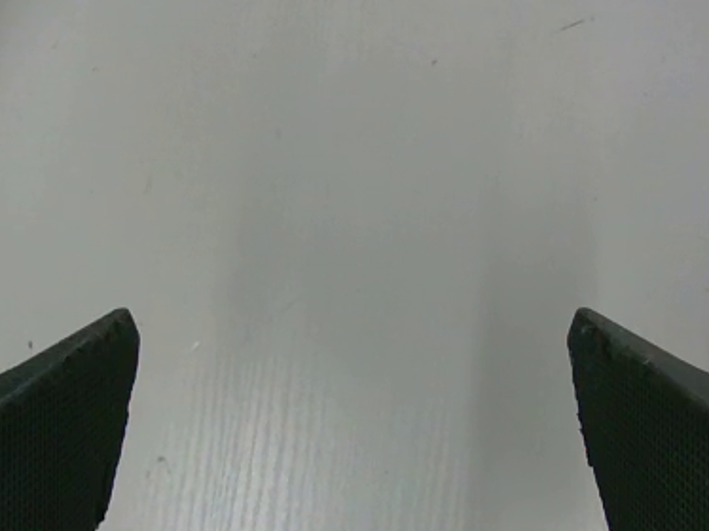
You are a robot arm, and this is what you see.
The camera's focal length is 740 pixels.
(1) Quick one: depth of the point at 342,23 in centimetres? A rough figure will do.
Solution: The camera is separated from the point at 342,23 by 34 cm.
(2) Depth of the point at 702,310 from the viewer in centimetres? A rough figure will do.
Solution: The depth of the point at 702,310 is 28 cm.
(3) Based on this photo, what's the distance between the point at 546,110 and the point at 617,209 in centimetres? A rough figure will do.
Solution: Straight-line distance, the point at 546,110 to the point at 617,209: 5 cm.
